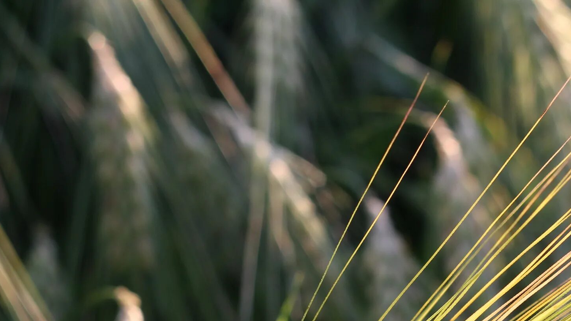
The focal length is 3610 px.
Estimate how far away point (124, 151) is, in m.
1.185
